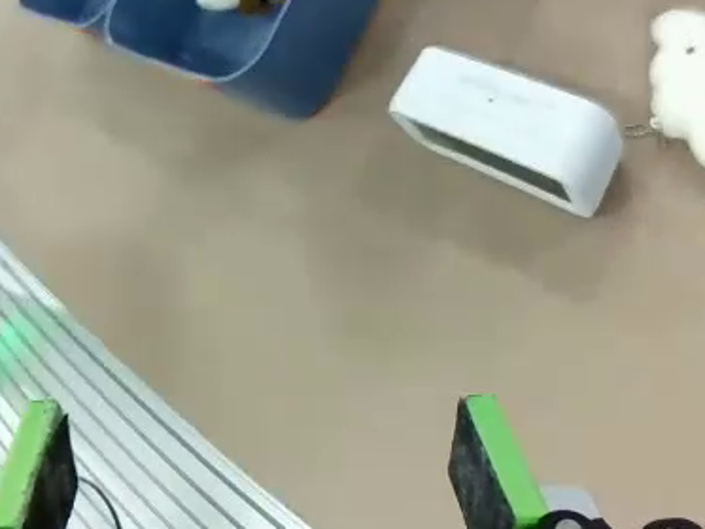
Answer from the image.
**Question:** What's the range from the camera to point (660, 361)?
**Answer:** 374 mm.

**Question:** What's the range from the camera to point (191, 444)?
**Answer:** 711 mm.

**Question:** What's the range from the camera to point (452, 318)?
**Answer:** 444 mm.

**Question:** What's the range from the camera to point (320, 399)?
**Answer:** 480 mm.

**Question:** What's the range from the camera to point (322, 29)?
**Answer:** 475 mm.

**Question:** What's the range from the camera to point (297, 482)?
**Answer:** 474 mm.

